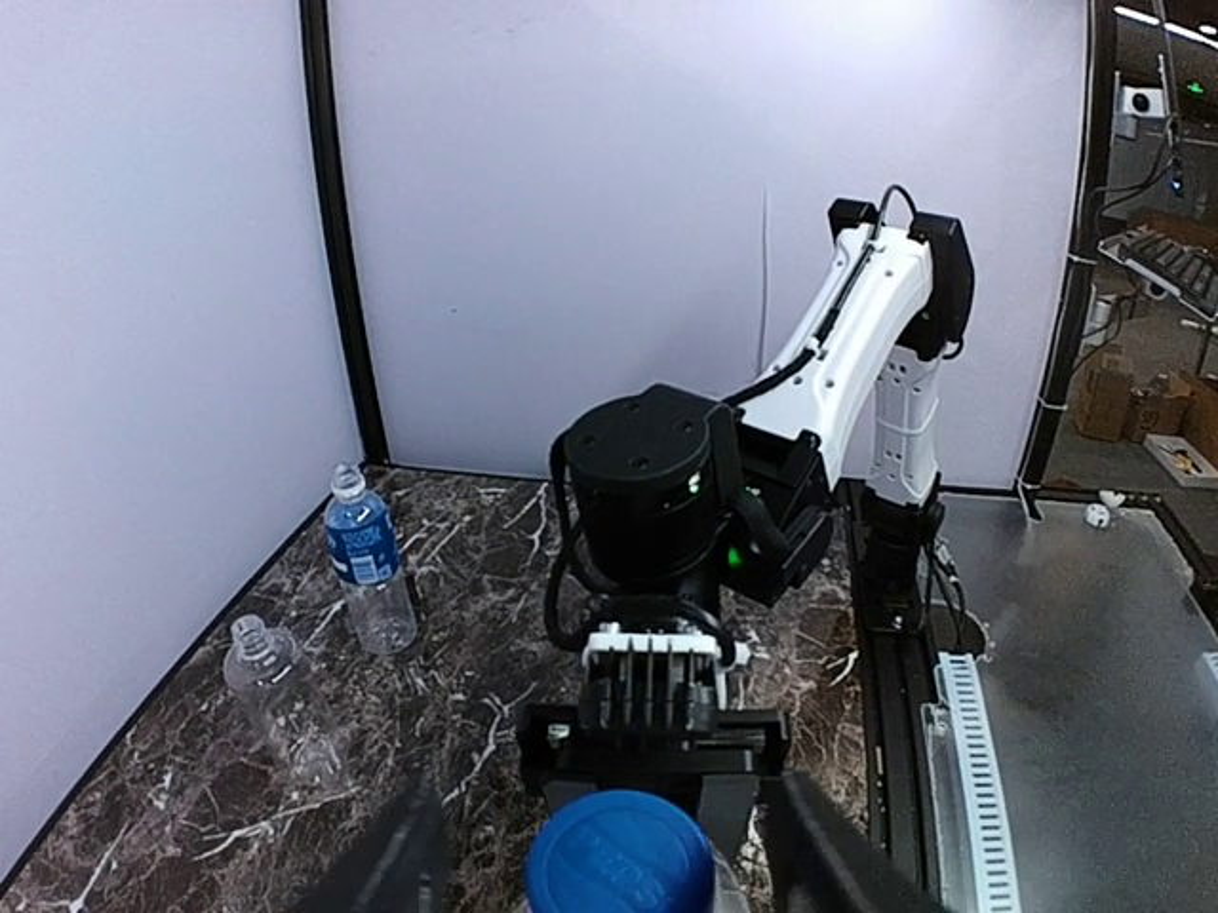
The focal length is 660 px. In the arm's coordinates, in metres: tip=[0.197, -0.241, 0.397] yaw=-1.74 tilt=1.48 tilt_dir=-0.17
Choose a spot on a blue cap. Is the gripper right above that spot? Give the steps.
Blue cap: pixel (619, 851)
Spot straight below the gripper: (608, 804)
Gap right in the picture ≈ 0.001 m
Gap up in the picture ≈ -0.008 m
Picture right, in the arm's axes = (cos(yaw), sin(yaw)) = (cos(-1.74), sin(-1.74)) = (-0.168, -0.986)
Picture up, in the arm's axes = (-sin(yaw), cos(yaw)) = (0.986, -0.168)
Move = gap right × picture right + gap up × picture up = 0.001 × (-0.168, -0.986) + (-0.008) × (0.986, -0.168) = (-0.008, 0.000) m
New position = tip + move = (0.197, -0.241) + (-0.008, 0.000) = (0.189, -0.241) m
Length of the move = √((-0.008)² + 0.000²) = 0.008 m
Lined up (within 0.02 m)? 0.008 < 0.02, so yes
